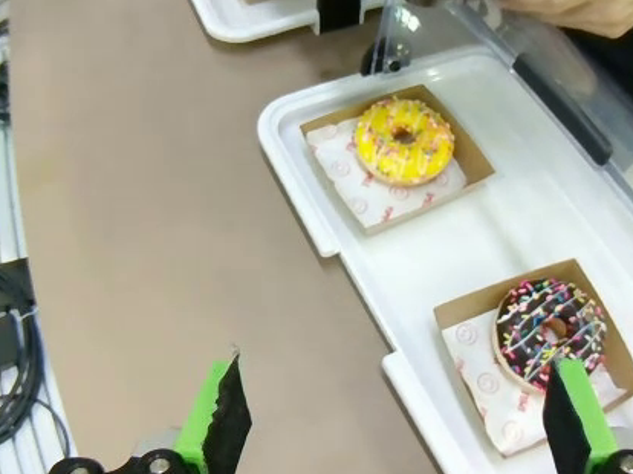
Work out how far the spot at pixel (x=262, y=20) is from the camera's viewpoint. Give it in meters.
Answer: 0.628
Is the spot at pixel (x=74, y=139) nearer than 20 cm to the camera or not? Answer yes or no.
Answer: no
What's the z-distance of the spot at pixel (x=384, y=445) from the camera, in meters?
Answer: 0.403
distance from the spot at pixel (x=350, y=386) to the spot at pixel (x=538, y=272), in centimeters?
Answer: 18.1
